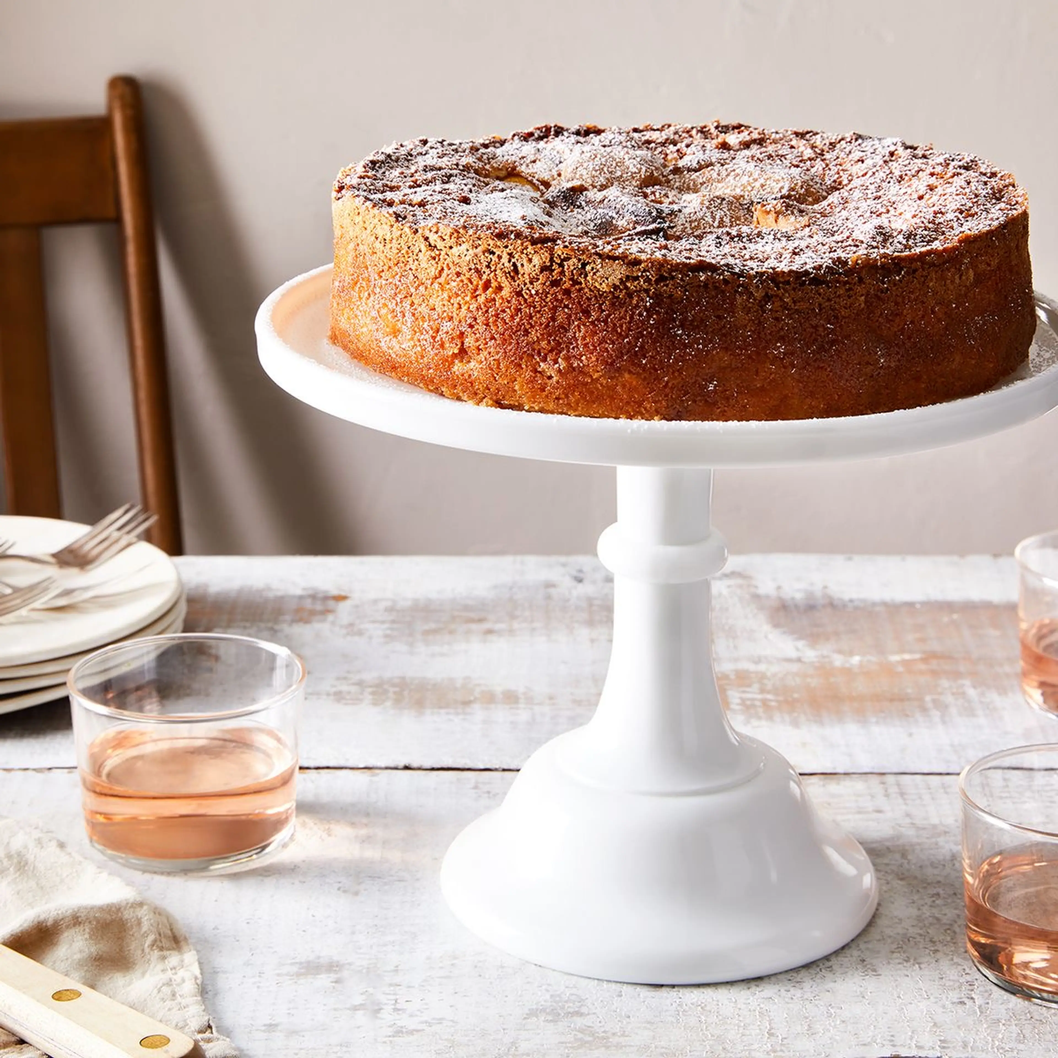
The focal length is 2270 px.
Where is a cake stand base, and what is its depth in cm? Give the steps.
Location: (660, 878)
Edges: (441, 869), (876, 888)
Size in pixels = √((876 − 441)² + (888 − 869)²) = 435 px
Real size ≈ 14.9 cm
Depth = focal length × real size / size in pixels = 2270 × 14.9 / 435 = 77.8 cm
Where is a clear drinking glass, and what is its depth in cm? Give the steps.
Location: (187, 750)
Edges: (181, 871), (194, 634)
Size in pixels = √((194 − 181)² + (871 − 634)²) = 237 px
Real size ≈ 8.5 cm
Depth = focal length × real size / size in pixels = 2270 × 8.5 / 237 = 81.4 cm
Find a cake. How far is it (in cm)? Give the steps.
Location: (685, 271)
Edges: (335, 266), (1028, 281)
Size in pixels = √((1028 − 335)² + (281 − 266)²) = 693 px
Real size ≈ 22.2 cm
Depth = focal length × real size / size in pixels = 2270 × 22.2 / 693 = 72.7 cm
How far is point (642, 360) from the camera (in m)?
0.702
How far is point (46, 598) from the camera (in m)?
0.958
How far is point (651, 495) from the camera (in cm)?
77.0
